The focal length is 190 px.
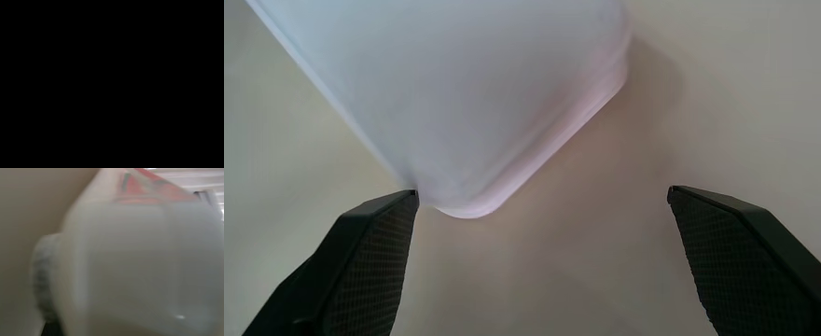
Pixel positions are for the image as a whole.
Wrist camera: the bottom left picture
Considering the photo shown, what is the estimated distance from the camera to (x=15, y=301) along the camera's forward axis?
0.069 metres

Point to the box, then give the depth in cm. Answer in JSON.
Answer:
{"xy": [146, 280], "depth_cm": 6.6}

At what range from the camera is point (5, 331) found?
66 millimetres

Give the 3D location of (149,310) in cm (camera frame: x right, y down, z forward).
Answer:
(1.3, 2.0, 6.2)

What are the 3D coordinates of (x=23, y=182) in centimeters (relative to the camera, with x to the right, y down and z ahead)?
(-3.1, -2.4, 6.4)

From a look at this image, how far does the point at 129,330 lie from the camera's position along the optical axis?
0.201 ft

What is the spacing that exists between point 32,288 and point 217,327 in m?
0.072

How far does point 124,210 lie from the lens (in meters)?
0.086

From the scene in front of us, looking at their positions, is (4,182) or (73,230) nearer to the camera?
(4,182)

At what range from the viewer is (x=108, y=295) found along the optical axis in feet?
0.212

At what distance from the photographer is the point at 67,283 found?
68 mm

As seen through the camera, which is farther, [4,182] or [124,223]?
[124,223]

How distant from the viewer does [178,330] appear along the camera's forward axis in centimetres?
6.1

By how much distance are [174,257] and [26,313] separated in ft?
0.214

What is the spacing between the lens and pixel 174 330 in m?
0.061

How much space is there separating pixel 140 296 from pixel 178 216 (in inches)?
1.79

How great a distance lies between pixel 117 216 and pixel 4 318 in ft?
0.196
